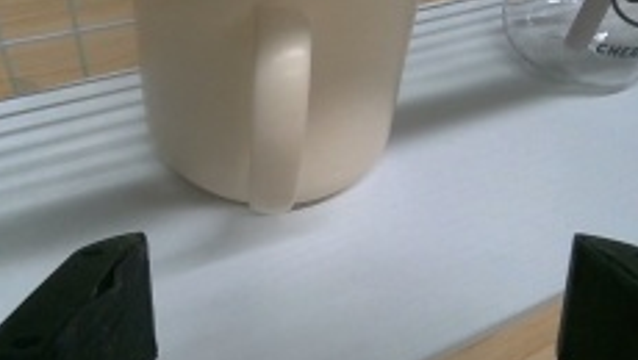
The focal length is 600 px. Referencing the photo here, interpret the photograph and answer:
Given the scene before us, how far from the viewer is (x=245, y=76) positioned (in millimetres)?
156

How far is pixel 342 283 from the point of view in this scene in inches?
7.14

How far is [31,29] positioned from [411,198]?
19.1cm

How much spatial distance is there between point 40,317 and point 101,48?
8.59 inches

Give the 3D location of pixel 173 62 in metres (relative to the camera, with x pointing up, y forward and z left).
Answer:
(0.031, 0.164, 0.039)

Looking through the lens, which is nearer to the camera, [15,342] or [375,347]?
[15,342]

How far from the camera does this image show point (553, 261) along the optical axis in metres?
0.197

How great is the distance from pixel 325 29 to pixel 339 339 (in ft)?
0.275

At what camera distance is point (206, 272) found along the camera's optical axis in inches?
7.01

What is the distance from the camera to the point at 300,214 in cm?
19.8

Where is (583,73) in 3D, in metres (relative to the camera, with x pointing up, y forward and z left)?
(0.042, 0.251, -0.106)

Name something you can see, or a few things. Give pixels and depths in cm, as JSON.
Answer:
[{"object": "cream mug", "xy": [264, 42], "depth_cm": 12.7}]

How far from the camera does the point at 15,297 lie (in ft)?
0.542

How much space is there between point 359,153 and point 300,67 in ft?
0.235

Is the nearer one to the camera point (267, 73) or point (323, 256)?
point (267, 73)

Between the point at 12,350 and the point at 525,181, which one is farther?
the point at 525,181

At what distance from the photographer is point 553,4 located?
0.241 metres

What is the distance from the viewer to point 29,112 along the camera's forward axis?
8.56 inches
